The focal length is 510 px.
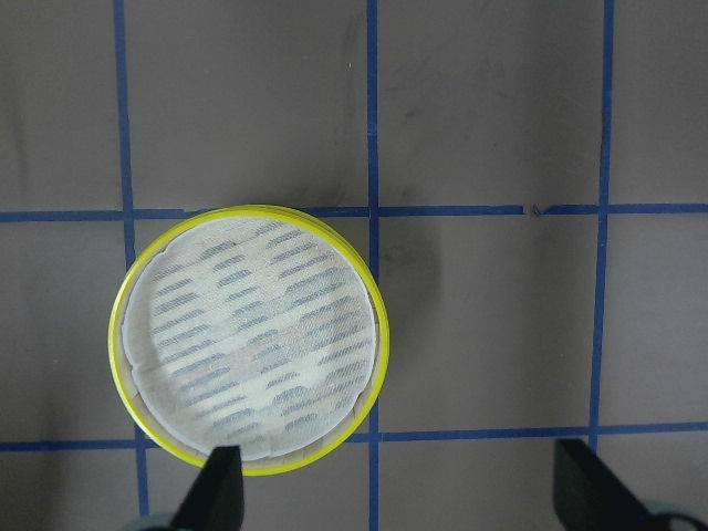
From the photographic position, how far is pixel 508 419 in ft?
1.804

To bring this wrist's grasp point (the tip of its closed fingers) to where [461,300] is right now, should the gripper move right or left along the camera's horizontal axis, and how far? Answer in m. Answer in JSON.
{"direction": "right", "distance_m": 0.095}

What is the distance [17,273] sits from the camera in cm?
51.1

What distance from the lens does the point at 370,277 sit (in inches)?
16.72

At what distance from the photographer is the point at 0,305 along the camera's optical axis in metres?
0.514

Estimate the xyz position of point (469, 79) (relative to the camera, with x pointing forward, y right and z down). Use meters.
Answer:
(0.509, 0.108, -0.182)

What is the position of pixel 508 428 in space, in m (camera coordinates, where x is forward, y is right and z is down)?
(0.551, 0.159, 0.180)

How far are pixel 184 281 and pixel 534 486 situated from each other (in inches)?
16.91

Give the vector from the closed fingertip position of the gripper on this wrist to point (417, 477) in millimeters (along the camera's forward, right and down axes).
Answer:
(393, 51, 173)

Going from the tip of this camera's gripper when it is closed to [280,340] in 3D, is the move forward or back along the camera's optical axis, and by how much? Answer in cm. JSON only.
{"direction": "forward", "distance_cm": 28.4}

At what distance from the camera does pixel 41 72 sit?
491 mm

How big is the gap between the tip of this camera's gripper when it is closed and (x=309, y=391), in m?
0.299

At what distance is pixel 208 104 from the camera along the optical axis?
1.645ft

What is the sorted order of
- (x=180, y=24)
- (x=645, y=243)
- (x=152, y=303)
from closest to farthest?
(x=152, y=303)
(x=180, y=24)
(x=645, y=243)

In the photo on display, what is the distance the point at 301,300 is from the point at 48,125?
0.309 metres

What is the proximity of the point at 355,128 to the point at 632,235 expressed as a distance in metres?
0.308

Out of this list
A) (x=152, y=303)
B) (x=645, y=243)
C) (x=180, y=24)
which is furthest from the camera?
(x=645, y=243)

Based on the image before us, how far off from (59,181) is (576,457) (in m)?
0.529

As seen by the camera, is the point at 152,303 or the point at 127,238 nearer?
the point at 152,303

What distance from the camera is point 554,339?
1.779 feet

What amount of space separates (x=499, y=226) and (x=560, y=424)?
226mm

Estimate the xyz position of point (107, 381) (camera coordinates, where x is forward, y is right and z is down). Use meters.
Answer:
(0.527, -0.261, 0.123)

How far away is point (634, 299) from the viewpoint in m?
0.541

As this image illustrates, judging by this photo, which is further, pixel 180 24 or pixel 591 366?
pixel 591 366

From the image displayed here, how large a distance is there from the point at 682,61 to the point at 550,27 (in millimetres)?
141

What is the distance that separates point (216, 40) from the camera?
0.495 m

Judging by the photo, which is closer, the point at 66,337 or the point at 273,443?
the point at 273,443
